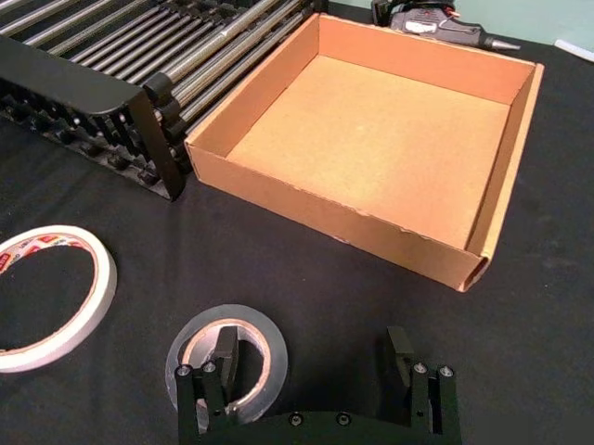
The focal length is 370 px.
In this photo, does the black box at 84,88 lie less than 0.4 m from the point the shot was taken from? True or false?
True
How far from the camera would you say the spot at 450,353 is in m? A rough figure will do.
0.20 m or so.
Length of the straight line joining the white tape at 56,292 and the spot at 450,353 in m? A rough figure will do.
0.24 m
Distance of the spot at 163,168 relative to the black box at 84,88 in m? A rough figure will do.
0.06 m or so.
Depth estimate for the glue gun at 436,22, please. Report lengths in m. A rough figure will do.
That's 0.35 m.
What's the range from the camera to the brown box at 325,209 in m? A rough figure will do.
0.22 m from the camera.
how far away is the white tape at 56,292 from the camera in this shot
Report lengths in m. A rough figure will do.
0.23 m or so.
